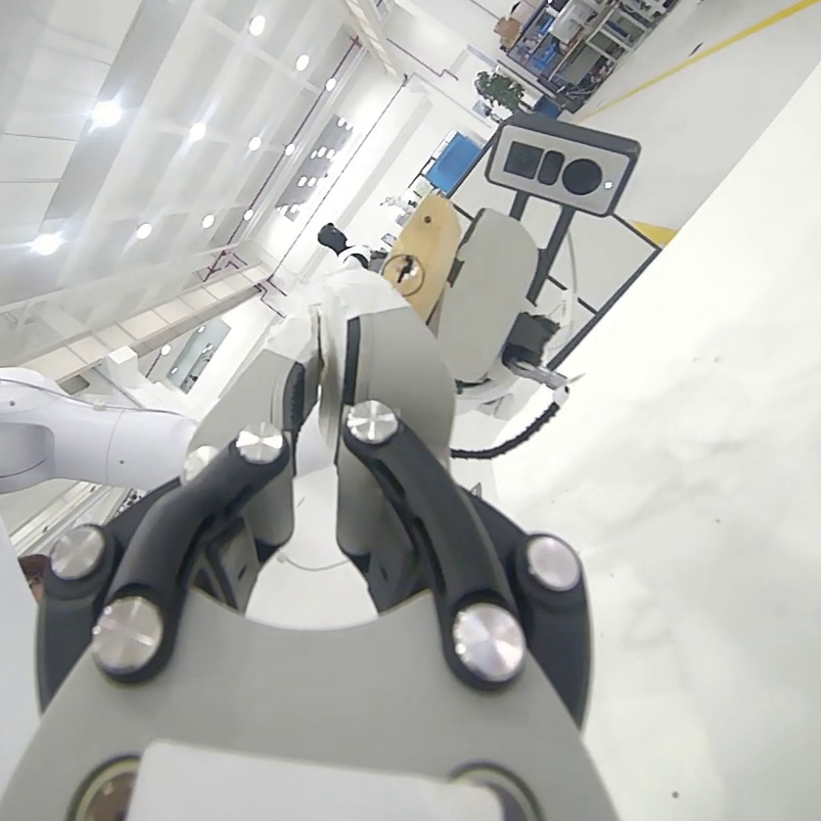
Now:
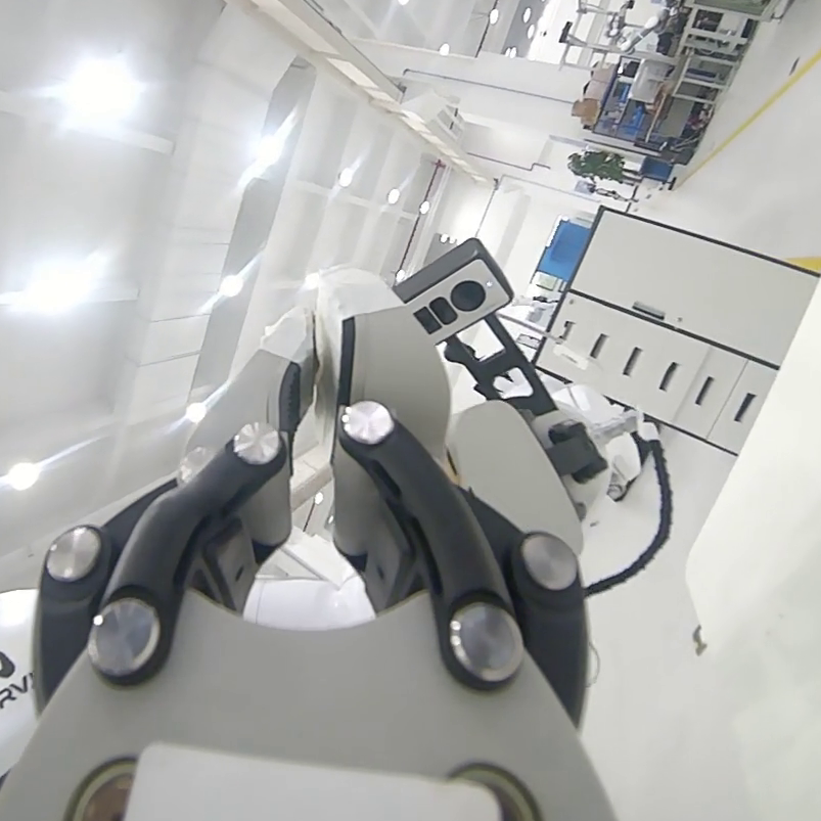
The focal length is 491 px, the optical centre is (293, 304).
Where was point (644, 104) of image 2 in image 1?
[559, 42]
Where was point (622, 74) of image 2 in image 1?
[550, 4]
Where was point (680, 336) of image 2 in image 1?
hidden
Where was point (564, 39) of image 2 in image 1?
out of view
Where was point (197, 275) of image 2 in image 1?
[68, 92]
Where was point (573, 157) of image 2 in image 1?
[481, 75]
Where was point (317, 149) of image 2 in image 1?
out of view
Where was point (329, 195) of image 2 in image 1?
[235, 40]
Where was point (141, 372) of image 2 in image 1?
out of view
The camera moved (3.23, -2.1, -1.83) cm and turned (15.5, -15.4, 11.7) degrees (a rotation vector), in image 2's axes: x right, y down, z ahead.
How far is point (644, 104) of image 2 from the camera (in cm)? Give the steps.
In image 1: (559, 42)
Lens distortion: too large to triangulate
Estimated depth: about 572.8 cm
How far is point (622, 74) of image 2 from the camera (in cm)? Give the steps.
In image 1: (550, 4)
Lens distortion: too large to triangulate
Estimated depth: about 570.0 cm
